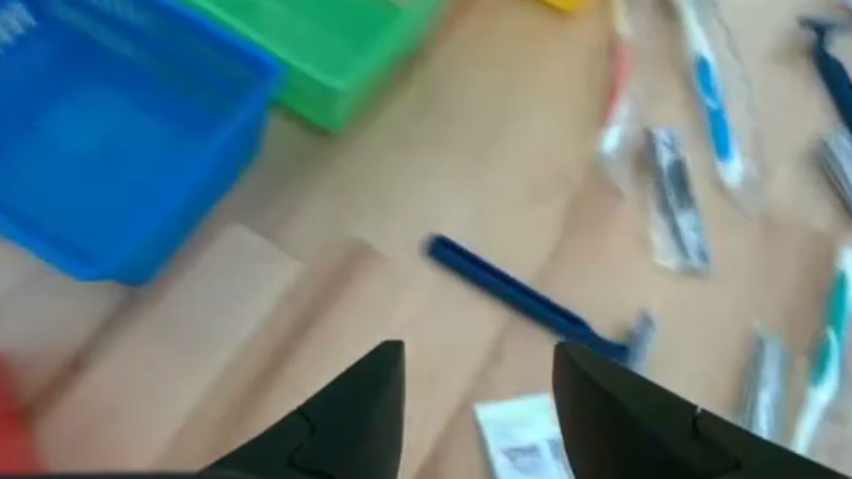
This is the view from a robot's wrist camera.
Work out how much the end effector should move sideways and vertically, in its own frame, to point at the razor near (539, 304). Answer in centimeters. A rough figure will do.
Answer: 4 cm right / 5 cm down
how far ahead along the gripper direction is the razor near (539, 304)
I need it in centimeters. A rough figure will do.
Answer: Approx. 14 cm
